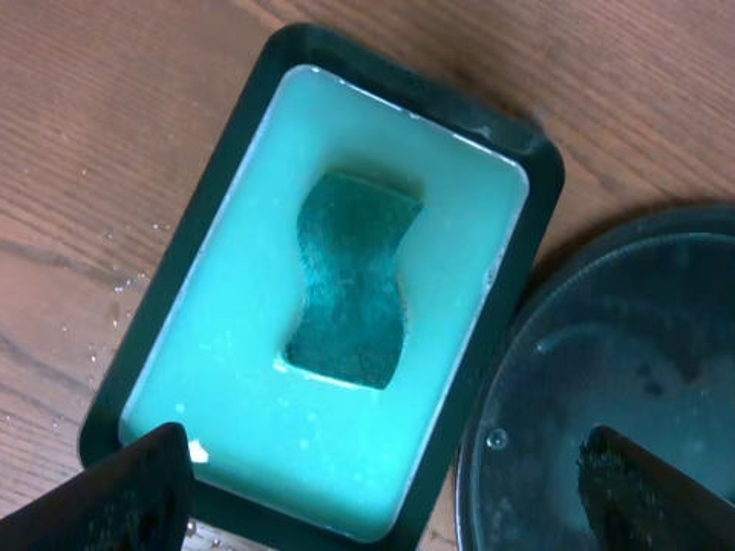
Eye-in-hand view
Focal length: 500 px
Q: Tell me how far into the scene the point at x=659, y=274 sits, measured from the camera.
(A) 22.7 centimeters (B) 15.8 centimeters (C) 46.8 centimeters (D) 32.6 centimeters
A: D
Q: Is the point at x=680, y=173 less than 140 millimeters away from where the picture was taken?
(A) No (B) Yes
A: A
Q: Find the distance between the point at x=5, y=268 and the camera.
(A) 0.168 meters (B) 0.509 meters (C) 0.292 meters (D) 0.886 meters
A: C
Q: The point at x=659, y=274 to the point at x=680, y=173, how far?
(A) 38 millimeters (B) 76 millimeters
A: B
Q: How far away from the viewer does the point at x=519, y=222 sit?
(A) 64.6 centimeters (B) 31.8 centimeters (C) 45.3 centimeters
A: B
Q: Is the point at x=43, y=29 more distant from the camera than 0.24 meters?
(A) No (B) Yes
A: B
